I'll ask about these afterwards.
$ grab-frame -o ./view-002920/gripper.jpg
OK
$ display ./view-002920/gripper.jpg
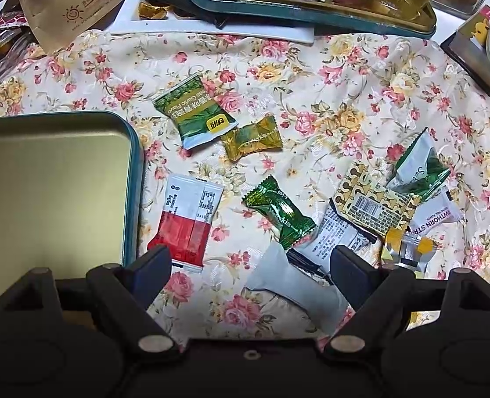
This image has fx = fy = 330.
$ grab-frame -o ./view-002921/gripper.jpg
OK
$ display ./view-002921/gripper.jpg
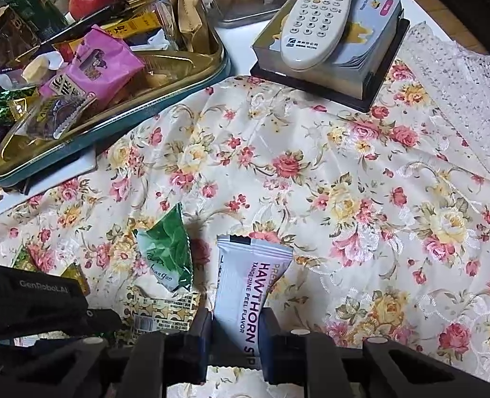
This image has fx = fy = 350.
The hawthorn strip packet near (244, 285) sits 138 mm from the camera.
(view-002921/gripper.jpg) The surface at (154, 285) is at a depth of 281 mm.
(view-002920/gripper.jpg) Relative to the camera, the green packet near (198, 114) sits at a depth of 281 mm.
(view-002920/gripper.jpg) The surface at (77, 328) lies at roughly 59 mm from the camera.
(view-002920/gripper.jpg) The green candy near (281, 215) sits 256 mm from the camera.
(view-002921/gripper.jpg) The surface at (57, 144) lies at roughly 319 mm from the camera.
